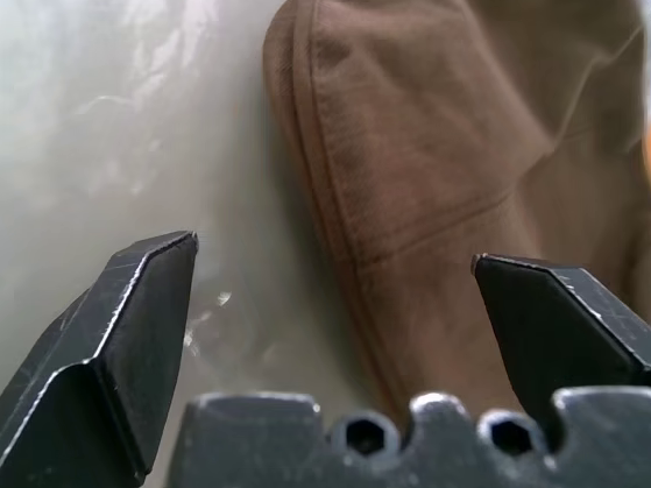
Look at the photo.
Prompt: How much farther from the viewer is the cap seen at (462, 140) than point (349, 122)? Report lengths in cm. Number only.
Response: 2.8

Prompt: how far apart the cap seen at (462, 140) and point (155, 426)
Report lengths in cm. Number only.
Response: 11.2

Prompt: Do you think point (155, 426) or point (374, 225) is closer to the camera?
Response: point (155, 426)

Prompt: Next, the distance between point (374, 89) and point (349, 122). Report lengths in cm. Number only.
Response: 1.5

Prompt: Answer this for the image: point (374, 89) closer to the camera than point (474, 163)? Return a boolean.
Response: True

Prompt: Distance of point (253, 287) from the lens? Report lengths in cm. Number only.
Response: 12.1

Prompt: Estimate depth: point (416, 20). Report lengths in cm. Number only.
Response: 13.2

